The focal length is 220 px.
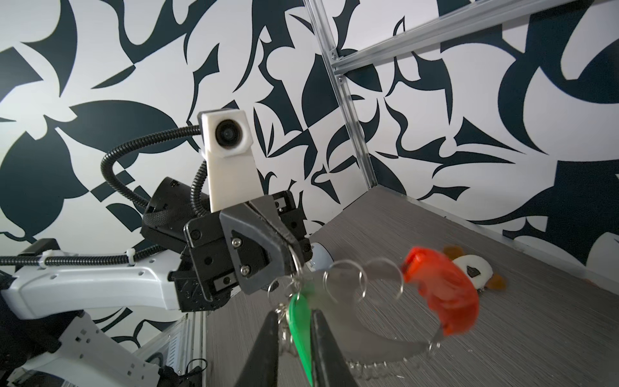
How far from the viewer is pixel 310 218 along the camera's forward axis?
2.700 feet

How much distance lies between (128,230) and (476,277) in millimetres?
830

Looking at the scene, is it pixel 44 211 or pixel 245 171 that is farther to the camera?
pixel 44 211

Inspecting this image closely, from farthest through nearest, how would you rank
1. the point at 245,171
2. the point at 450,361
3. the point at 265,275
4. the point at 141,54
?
the point at 141,54
the point at 450,361
the point at 245,171
the point at 265,275

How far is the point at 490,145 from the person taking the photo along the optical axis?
0.416 metres

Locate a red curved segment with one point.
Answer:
(442, 297)

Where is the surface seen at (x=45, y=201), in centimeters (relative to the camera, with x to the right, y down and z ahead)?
(-60.2, 1.0, 51.9)

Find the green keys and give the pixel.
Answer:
[300,330]

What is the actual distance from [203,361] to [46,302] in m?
0.424

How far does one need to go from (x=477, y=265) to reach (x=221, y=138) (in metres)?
0.500

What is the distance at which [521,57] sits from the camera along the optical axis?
314 millimetres

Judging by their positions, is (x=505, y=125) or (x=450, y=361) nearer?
(x=450, y=361)

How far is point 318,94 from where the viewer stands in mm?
690

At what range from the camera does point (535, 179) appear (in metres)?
0.381

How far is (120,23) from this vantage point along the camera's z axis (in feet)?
1.563

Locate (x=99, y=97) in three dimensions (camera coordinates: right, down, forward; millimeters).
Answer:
(-454, -214, 500)

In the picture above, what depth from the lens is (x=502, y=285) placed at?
39.0cm

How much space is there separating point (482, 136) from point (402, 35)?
24.0 cm

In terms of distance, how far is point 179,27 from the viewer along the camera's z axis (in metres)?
0.515
